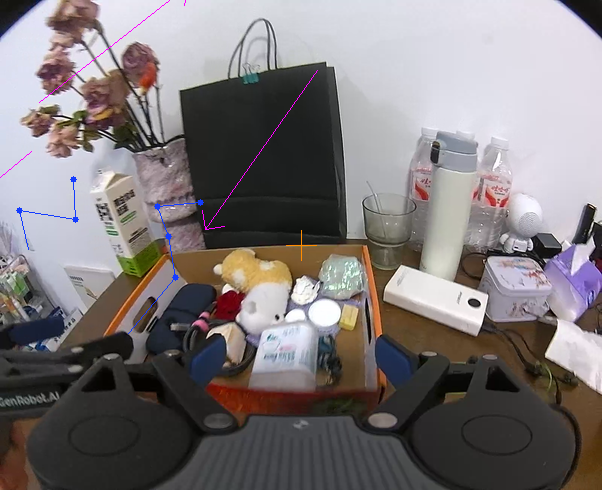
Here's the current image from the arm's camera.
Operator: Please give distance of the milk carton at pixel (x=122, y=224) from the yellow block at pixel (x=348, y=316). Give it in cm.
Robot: about 43 cm
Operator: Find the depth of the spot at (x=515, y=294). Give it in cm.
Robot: about 30 cm
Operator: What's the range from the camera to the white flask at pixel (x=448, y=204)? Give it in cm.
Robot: about 33 cm
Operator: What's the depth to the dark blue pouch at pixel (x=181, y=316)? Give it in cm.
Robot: about 35 cm
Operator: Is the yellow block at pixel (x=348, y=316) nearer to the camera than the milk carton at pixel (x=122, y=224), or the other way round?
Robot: the yellow block
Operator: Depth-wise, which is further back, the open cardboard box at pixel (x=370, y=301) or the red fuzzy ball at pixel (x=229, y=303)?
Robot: the red fuzzy ball
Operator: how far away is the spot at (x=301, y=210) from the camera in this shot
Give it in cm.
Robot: about 42 cm
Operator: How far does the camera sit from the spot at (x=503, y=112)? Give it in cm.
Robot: about 33 cm
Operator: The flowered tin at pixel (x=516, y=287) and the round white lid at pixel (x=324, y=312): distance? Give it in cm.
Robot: about 27 cm
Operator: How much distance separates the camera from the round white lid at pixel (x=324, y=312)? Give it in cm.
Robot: about 35 cm
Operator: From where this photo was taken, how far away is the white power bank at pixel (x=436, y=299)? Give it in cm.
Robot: about 35 cm
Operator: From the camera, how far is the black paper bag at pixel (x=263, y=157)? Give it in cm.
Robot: about 39 cm
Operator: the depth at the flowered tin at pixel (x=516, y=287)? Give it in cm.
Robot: about 29 cm
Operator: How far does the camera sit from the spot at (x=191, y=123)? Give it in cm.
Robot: about 37 cm
